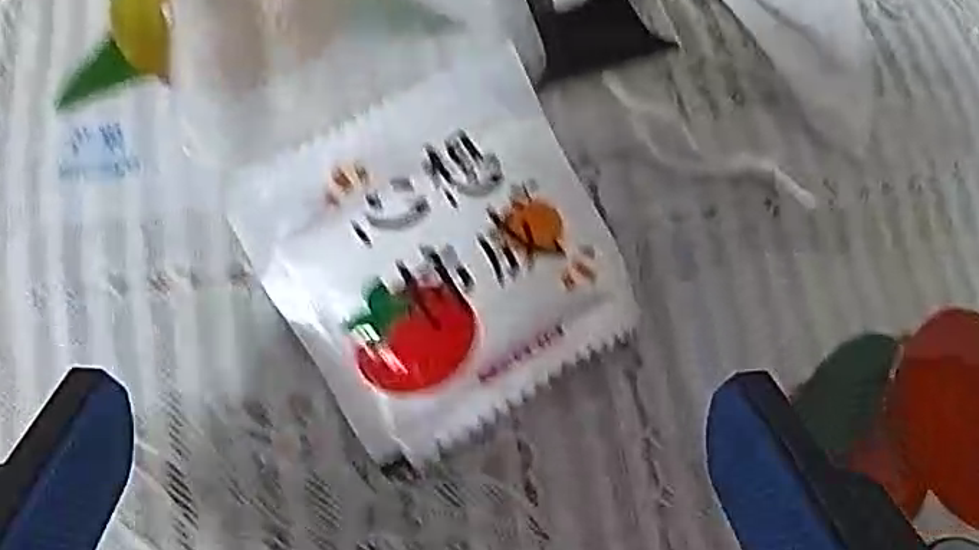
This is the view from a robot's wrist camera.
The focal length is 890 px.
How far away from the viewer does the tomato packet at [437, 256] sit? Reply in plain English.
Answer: The depth of the tomato packet at [437, 256] is 162 mm.
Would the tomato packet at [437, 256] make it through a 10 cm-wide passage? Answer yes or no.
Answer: Yes
